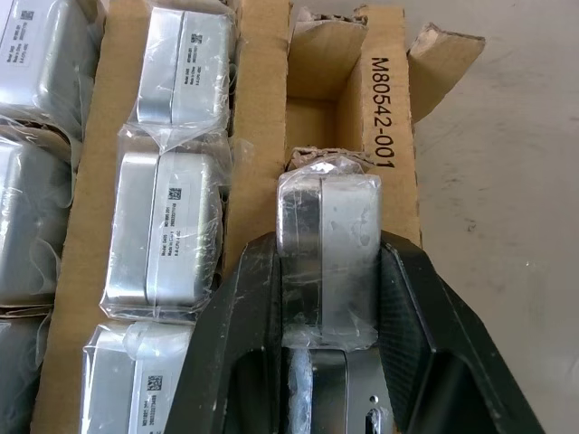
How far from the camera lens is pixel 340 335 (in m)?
0.081

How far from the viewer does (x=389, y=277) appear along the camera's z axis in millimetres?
76

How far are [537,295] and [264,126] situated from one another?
12.6cm

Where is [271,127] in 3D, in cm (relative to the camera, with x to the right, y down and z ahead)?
(-0.6, -2.7, 10.8)

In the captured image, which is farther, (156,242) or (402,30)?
(402,30)

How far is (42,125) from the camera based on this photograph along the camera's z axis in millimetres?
92

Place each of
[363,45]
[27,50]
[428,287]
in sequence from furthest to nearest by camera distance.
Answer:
[363,45], [27,50], [428,287]

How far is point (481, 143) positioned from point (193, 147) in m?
0.128

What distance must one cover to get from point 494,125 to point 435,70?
55 millimetres

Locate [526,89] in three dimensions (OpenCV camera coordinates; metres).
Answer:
(0.111, -0.061, 0.170)

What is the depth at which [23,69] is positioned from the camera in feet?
0.292

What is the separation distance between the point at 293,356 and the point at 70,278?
0.060 metres

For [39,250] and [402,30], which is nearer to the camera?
[39,250]

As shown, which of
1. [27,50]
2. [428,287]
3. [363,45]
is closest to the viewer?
[428,287]

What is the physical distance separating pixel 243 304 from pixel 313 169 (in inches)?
1.49

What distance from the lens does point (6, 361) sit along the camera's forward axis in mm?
77

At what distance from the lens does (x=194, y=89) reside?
0.097m

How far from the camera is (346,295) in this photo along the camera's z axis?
80 millimetres

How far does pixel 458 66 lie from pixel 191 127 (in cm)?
9.3

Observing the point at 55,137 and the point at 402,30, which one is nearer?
the point at 55,137

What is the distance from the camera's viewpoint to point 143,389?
0.078 m

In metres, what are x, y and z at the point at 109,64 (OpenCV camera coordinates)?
(-0.056, -0.047, 0.108)

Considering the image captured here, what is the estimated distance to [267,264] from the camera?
0.252ft
